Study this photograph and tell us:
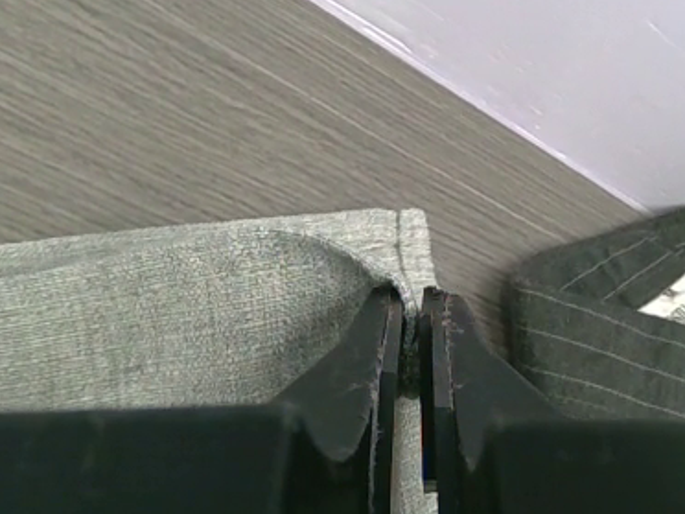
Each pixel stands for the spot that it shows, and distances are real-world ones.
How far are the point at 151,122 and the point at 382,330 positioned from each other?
0.403ft

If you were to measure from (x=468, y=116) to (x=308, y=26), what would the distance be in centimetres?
7.0

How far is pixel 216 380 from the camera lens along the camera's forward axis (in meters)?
0.181

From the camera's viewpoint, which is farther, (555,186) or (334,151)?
(555,186)

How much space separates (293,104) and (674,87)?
0.141 metres

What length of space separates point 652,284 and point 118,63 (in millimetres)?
196

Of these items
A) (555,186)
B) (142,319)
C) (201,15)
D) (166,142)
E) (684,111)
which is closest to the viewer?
(142,319)

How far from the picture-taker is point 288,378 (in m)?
0.187

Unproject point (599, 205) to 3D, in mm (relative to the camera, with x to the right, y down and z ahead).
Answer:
(109, -22, 294)

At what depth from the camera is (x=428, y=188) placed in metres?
0.252

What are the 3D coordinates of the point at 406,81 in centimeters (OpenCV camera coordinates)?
(2.4, -6.6, 27.0)

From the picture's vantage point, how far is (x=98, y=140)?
203 mm

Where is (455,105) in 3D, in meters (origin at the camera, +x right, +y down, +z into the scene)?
(0.044, -0.059, 0.277)

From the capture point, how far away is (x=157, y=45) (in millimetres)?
225

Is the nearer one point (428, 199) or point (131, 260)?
point (131, 260)

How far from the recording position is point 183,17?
0.234 m

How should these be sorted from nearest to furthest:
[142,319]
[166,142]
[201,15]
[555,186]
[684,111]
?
[142,319] < [166,142] < [201,15] < [684,111] < [555,186]

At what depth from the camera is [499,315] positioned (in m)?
0.241

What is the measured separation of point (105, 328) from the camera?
0.176 m

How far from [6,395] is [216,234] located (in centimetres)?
5.9

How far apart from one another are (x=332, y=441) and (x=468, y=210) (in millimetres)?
191

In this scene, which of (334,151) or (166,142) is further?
(334,151)

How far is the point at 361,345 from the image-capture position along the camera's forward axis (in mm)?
111
